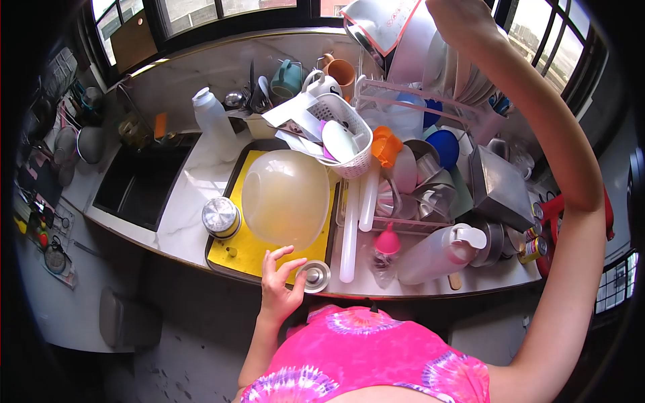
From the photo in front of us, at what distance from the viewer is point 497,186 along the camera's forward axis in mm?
372

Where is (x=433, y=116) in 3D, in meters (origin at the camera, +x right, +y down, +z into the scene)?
(0.328, -0.267, 0.545)

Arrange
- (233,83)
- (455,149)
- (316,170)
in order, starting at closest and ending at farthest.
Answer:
(316,170) → (455,149) → (233,83)

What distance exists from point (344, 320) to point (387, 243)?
0.209 meters

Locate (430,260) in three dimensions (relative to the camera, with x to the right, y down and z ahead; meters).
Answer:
(0.190, 0.109, 0.341)

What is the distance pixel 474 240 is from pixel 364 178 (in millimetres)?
282

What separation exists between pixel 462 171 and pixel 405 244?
267mm

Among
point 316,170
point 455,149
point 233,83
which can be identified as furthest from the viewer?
point 233,83

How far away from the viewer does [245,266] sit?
1.598 ft

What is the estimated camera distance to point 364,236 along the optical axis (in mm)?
500

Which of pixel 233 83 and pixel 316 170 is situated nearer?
pixel 316 170

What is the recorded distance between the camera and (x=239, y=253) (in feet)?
1.654

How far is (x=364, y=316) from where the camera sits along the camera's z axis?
1.114 feet

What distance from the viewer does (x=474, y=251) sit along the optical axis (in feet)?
0.869

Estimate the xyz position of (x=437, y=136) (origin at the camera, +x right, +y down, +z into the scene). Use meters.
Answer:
(0.320, -0.195, 0.528)

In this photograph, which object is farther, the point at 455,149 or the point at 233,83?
the point at 233,83

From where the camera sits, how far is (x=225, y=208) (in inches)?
19.67

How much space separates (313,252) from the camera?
1.682ft

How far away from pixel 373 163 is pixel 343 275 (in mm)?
254

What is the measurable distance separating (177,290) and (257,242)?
932 mm

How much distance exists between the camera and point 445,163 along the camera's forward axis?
0.487 meters

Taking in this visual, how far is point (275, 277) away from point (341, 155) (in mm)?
247
